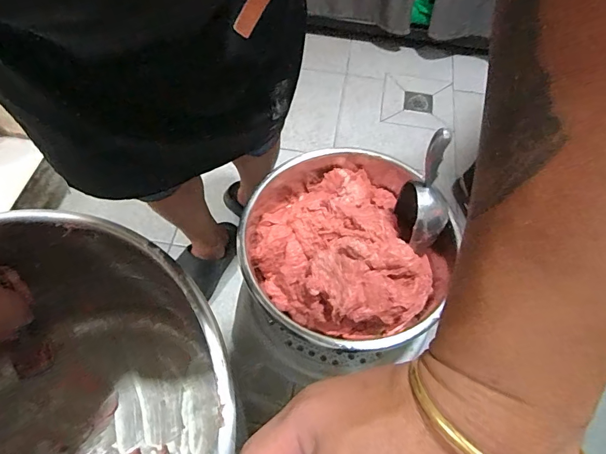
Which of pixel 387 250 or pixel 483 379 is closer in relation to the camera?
pixel 483 379

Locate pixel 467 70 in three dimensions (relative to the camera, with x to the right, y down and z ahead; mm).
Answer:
(587, -559, 1435)

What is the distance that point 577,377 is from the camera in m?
0.135

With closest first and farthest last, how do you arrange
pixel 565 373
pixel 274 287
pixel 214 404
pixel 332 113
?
pixel 565 373 < pixel 274 287 < pixel 214 404 < pixel 332 113

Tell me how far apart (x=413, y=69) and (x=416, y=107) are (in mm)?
168

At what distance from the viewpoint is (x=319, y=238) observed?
19.65 inches

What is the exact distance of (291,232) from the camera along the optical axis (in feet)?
1.695

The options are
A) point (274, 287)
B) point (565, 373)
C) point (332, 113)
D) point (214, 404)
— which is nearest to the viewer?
point (565, 373)

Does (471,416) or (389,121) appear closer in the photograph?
(471,416)

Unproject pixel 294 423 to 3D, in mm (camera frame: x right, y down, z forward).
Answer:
(-3, 80, 165)

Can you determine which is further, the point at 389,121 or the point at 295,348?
the point at 389,121

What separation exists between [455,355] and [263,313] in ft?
1.379

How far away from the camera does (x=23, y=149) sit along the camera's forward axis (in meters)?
1.084

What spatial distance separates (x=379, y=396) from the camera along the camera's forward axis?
0.160 meters

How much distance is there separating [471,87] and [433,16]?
0.930ft

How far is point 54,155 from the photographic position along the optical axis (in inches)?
22.72

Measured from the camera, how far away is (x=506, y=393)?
140 mm

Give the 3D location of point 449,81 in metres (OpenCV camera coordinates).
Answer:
(0.529, -0.529, 1.458)

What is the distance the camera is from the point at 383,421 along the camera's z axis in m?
0.149

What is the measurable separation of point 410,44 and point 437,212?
1.234 meters

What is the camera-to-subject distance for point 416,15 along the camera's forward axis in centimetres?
141.7

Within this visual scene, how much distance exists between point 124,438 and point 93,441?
0.141 feet

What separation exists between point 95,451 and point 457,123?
136.0 cm
